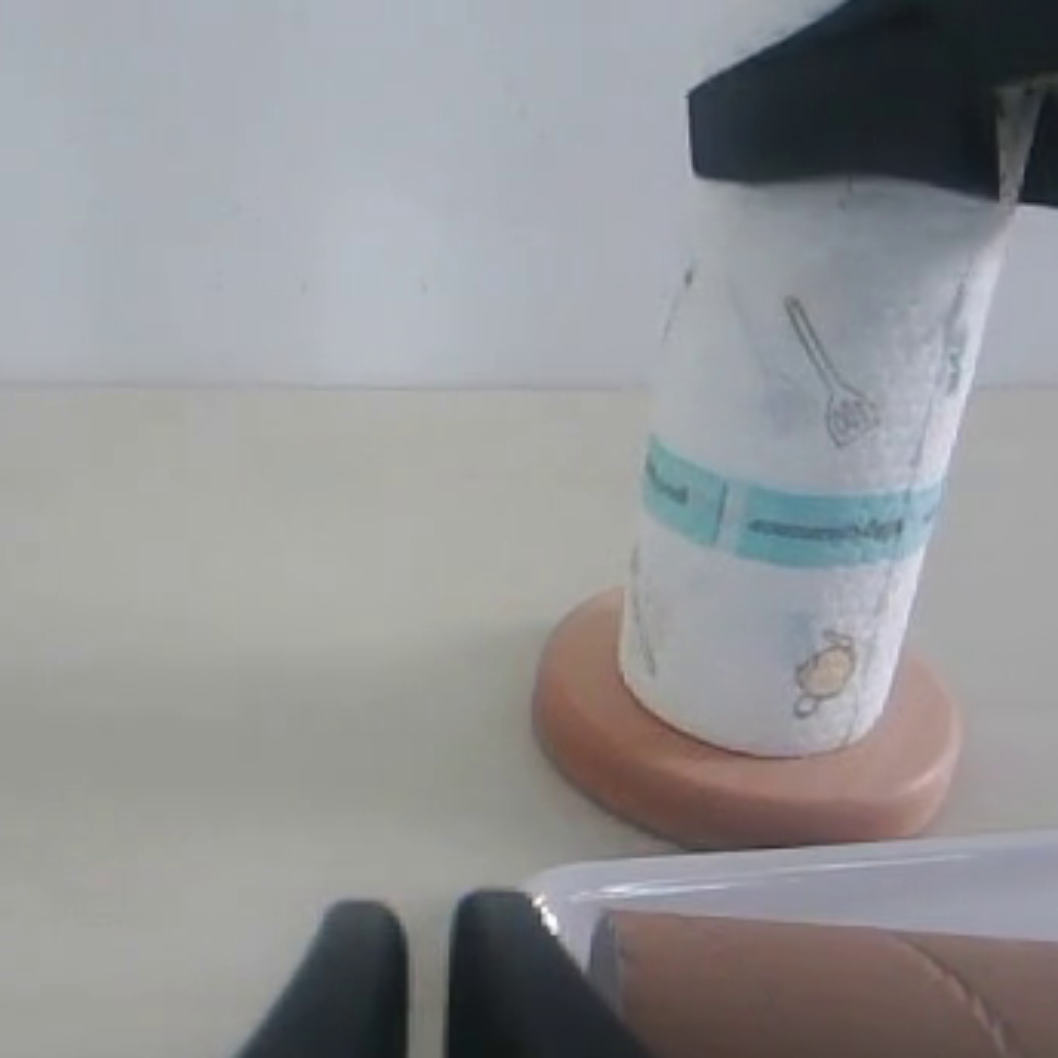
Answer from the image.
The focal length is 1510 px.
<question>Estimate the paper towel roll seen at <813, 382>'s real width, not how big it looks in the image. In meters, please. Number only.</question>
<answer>0.075</answer>
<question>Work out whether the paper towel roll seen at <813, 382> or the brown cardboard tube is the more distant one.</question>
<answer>paper towel roll</answer>
